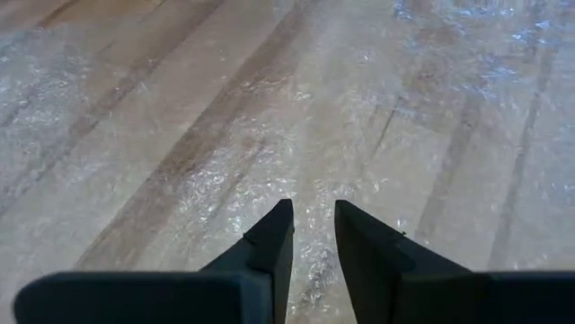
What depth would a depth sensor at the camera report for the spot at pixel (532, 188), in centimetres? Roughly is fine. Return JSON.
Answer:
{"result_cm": 20}
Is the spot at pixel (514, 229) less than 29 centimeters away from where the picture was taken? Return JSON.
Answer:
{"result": true}
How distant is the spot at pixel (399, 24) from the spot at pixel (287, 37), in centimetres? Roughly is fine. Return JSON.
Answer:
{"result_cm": 11}
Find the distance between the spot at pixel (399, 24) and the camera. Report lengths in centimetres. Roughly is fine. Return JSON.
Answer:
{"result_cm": 27}
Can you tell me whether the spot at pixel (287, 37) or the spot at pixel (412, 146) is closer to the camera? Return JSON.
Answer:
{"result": "spot at pixel (412, 146)"}
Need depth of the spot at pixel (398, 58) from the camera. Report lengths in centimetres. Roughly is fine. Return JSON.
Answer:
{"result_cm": 25}
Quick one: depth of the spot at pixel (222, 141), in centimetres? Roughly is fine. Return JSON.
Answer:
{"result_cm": 22}
